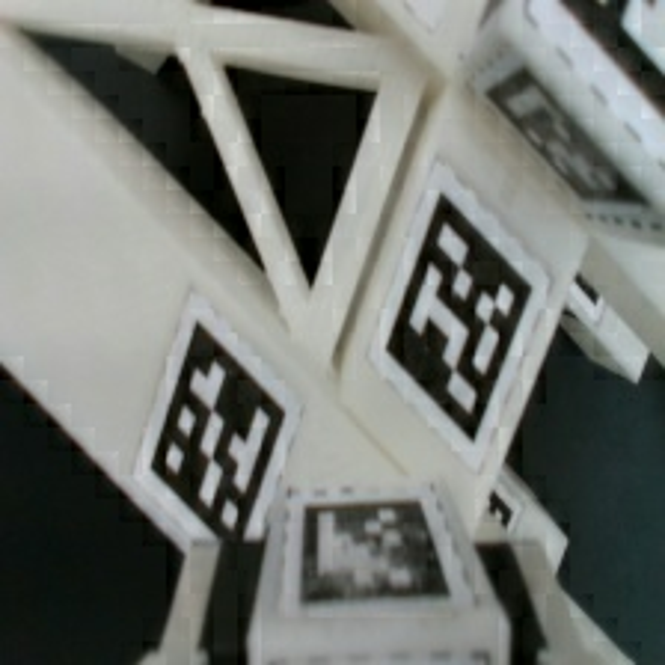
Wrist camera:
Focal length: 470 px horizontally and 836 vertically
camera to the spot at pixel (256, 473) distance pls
That's 93 mm.
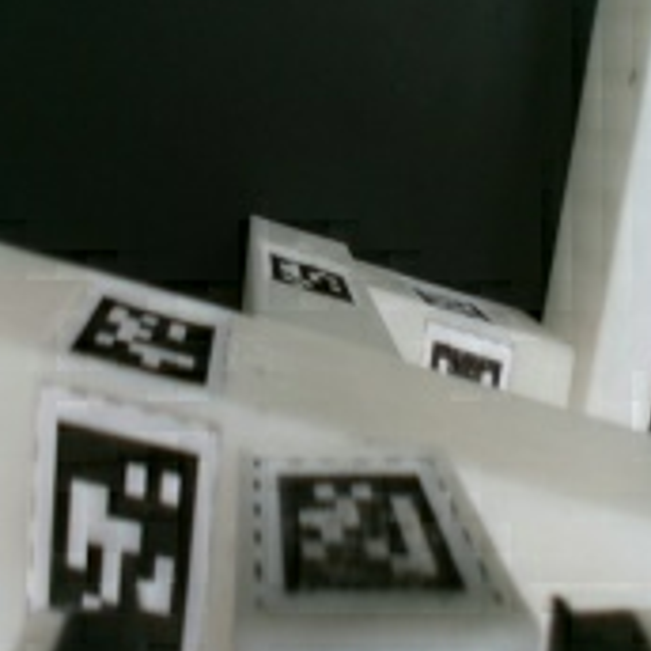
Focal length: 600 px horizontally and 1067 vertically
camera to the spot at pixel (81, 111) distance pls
That's 171 mm.
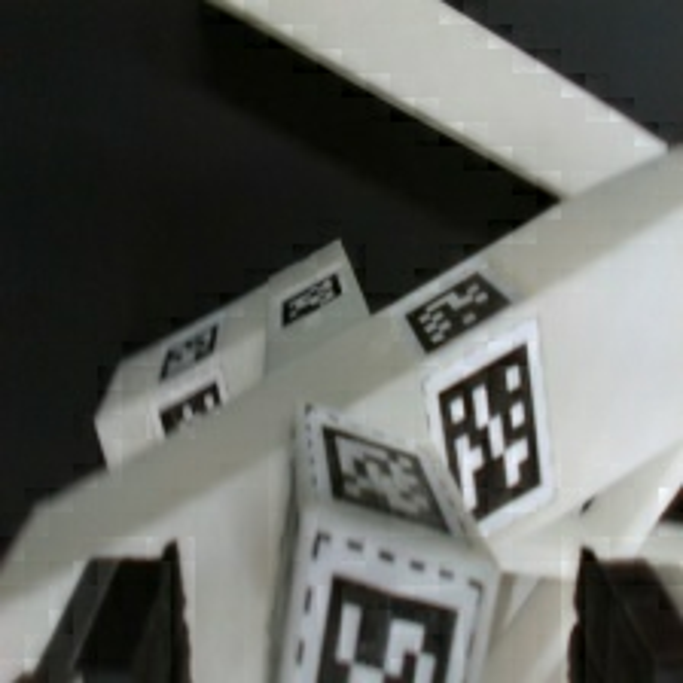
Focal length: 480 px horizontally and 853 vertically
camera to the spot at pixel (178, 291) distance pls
That's 189 mm.
